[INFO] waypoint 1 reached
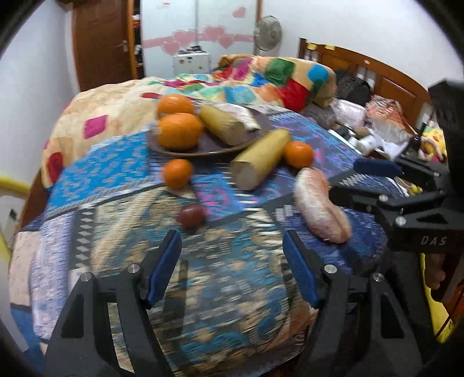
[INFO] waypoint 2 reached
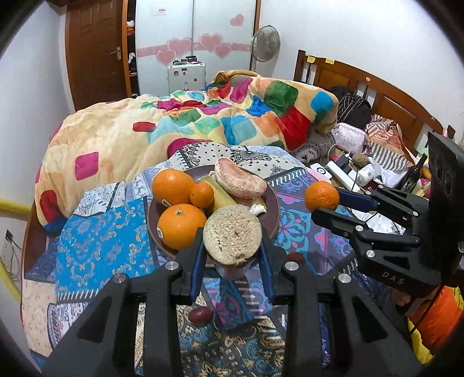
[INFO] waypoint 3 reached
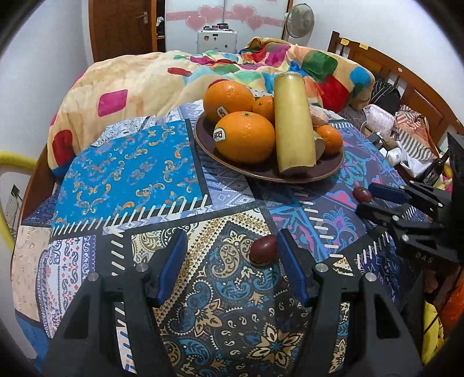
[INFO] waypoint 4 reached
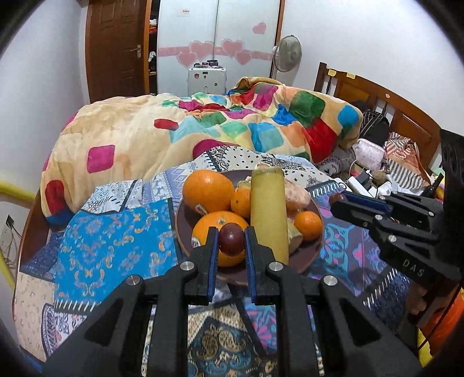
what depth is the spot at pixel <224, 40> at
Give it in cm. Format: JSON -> {"result_cm": 144.5}
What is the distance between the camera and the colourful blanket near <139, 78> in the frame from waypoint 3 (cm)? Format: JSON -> {"result_cm": 41.4}
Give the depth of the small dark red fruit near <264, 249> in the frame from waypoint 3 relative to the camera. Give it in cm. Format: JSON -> {"result_cm": 12.0}
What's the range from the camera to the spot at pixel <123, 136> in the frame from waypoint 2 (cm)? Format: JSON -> {"result_cm": 46.1}
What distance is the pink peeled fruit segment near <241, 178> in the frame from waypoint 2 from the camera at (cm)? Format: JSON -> {"result_cm": 25.9}
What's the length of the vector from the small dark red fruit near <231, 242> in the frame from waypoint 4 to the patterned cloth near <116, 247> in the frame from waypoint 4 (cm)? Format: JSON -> {"result_cm": 17.3}
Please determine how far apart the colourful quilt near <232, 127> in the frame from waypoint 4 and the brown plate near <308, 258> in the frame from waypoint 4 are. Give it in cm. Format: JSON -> {"result_cm": 46.4}
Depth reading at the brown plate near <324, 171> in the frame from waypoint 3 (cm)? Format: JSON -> {"result_cm": 16.6}
